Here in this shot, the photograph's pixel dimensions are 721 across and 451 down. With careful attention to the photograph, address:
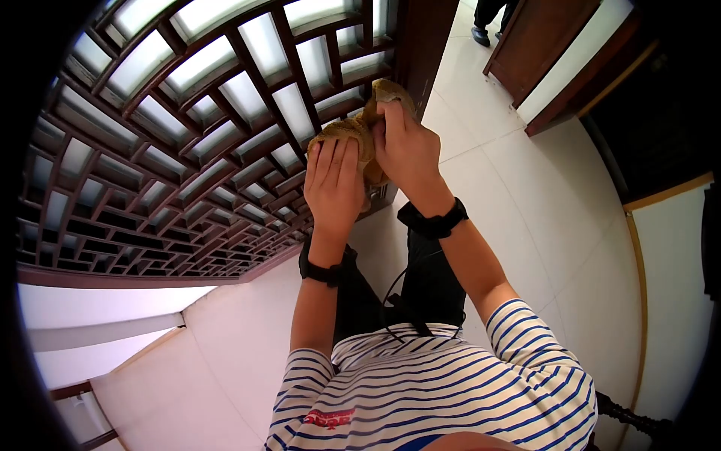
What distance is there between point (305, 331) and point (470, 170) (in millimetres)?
900

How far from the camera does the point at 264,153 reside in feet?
0.822

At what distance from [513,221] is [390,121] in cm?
86.6

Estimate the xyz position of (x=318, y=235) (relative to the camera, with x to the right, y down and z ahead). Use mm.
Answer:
(-72, -9, 333)

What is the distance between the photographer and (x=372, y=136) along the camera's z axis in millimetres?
279

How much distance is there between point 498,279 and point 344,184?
27.6 cm

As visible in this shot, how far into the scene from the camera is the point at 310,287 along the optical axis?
0.345 metres

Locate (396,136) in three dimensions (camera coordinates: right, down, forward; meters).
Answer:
(0.032, -0.120, 0.244)

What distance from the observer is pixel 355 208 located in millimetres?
315

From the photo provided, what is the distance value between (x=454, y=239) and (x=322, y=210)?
0.618ft

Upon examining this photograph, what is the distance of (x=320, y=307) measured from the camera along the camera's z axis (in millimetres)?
347

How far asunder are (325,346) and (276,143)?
0.313 meters

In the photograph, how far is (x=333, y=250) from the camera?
13.26 inches

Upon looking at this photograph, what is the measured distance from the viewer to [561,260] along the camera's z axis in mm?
828

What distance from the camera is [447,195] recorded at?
29.3 centimetres

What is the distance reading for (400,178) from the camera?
286mm

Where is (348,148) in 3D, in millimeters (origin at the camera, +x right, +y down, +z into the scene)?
(-24, -116, 272)

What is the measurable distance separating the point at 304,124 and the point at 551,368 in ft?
1.404
